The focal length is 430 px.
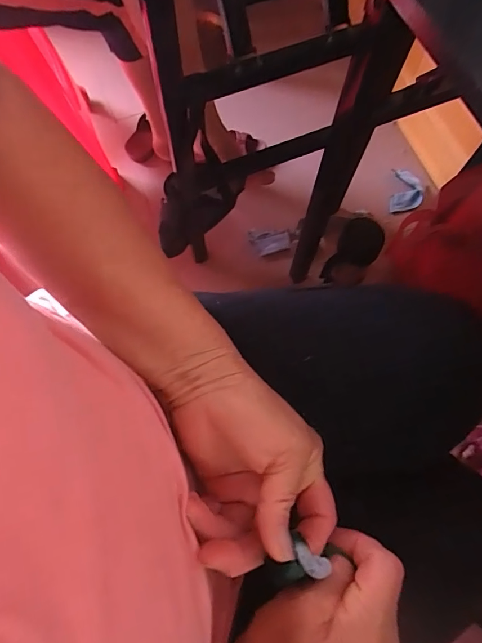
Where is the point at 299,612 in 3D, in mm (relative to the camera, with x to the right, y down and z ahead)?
(32, 160, 236)

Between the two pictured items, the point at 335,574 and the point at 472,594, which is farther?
the point at 472,594

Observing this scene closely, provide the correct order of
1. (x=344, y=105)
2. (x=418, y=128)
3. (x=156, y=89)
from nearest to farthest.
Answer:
(x=344, y=105) < (x=156, y=89) < (x=418, y=128)

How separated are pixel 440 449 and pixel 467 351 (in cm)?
9.4

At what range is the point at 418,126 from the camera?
42.97 inches

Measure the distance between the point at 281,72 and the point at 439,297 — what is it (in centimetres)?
41.0

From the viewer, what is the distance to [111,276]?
9.98 inches

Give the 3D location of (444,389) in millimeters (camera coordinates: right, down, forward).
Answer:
(189, 63, 398)

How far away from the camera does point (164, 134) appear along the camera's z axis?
41.76 inches

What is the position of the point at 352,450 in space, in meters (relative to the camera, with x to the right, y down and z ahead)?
(0.105, 0.121, 0.404)

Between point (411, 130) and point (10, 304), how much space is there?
3.890 feet

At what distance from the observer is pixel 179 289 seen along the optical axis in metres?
0.263

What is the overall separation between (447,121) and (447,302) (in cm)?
87.6

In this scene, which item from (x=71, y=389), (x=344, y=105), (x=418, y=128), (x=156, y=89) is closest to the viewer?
(x=71, y=389)

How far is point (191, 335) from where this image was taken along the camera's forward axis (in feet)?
0.865

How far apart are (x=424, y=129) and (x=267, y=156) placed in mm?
556

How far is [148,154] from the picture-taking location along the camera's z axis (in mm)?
1154

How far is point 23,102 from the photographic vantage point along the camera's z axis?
239 mm

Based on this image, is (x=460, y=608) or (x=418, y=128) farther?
(x=418, y=128)

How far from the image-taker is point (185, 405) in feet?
0.880

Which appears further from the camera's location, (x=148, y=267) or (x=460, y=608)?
(x=460, y=608)

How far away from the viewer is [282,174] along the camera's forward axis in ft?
3.600

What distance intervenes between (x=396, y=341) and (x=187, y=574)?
26.8 cm
